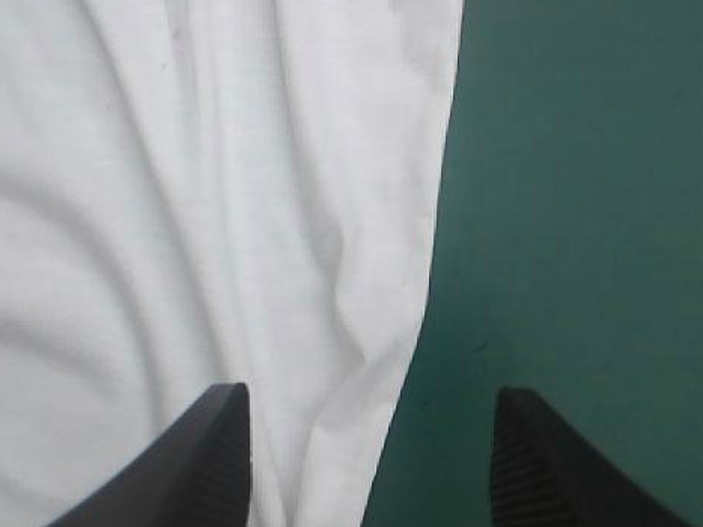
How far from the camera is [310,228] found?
0.314 m

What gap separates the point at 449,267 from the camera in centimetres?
31.3

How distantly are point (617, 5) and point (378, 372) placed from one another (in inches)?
7.32

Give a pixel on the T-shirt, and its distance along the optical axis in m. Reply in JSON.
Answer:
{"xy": [109, 173], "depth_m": 0.316}

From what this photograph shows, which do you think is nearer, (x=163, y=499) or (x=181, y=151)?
(x=163, y=499)

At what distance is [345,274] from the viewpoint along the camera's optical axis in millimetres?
310

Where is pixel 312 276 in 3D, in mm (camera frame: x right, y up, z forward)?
(-16, -5, 312)

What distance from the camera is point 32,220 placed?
1.041 feet

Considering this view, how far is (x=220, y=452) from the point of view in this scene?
100mm

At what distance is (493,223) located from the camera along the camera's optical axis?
0.313 m

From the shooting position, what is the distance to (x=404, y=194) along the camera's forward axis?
0.313m

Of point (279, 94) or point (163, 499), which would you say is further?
point (279, 94)

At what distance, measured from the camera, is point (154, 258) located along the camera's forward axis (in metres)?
0.306

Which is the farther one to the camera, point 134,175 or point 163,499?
point 134,175

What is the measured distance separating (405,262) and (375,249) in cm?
1.4

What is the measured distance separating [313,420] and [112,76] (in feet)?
0.565

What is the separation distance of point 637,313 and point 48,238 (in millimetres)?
247

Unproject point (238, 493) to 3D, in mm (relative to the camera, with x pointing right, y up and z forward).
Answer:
(-17, -34, 113)
